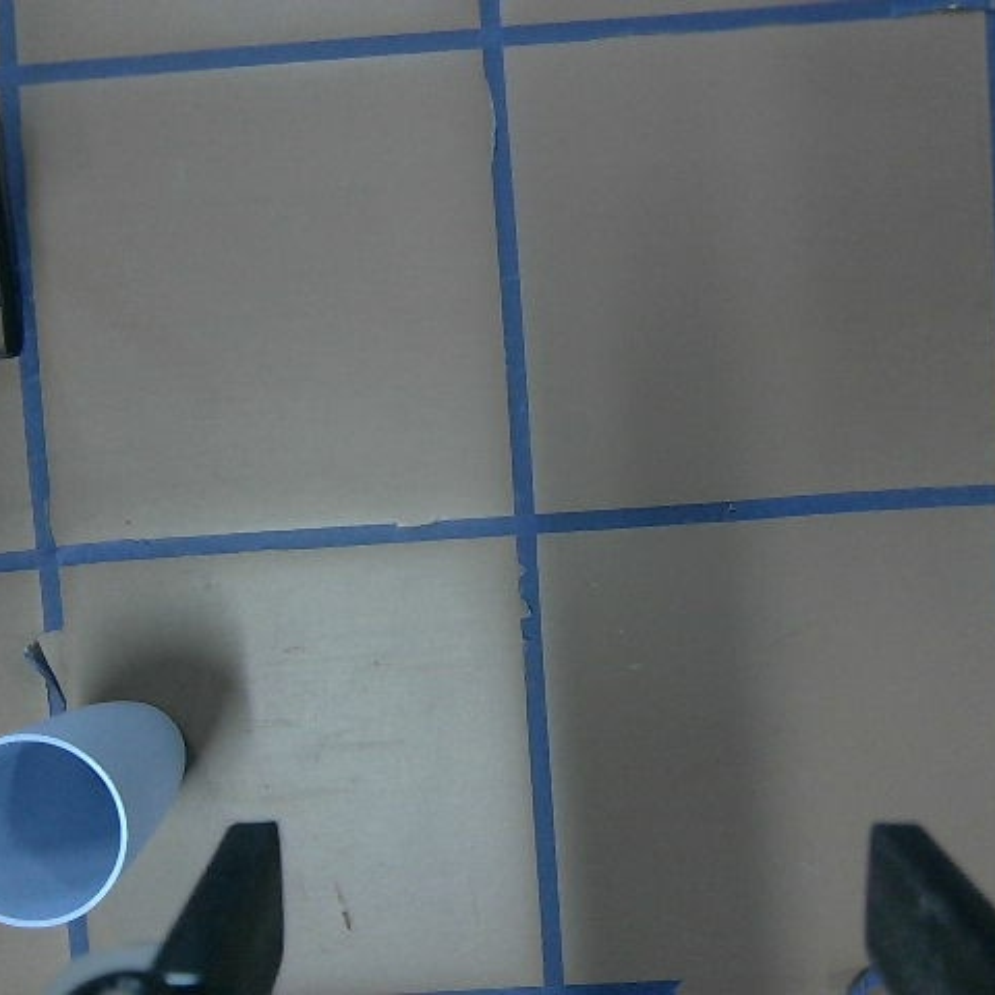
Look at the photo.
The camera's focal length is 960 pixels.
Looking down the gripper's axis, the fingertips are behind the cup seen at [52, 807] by 0.283 metres.
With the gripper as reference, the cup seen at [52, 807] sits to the left.
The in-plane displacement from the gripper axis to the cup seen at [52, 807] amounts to 0.224 metres to the left and 0.121 metres down.
